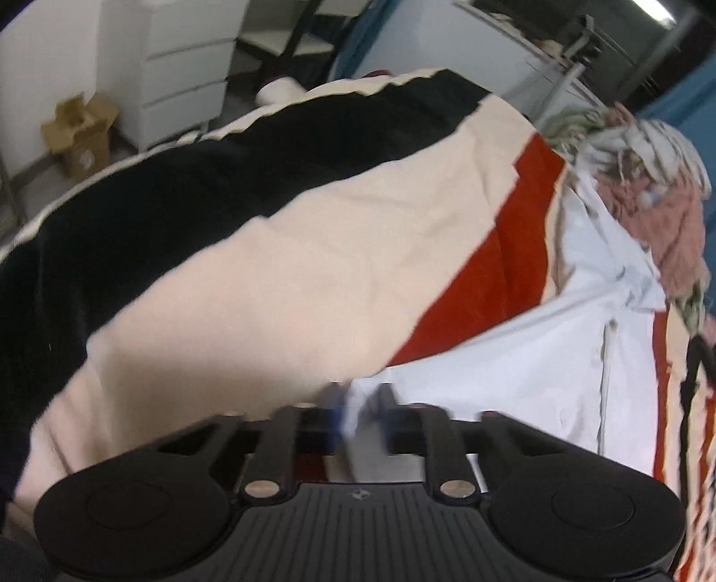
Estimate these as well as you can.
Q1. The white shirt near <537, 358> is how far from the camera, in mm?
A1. 221mm

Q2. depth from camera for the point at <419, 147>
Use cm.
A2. 29.0cm

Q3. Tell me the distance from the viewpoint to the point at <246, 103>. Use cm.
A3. 126.9cm

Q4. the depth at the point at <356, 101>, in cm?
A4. 26.3cm

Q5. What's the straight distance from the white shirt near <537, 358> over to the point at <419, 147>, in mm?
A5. 218mm

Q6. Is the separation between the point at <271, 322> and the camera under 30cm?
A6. yep

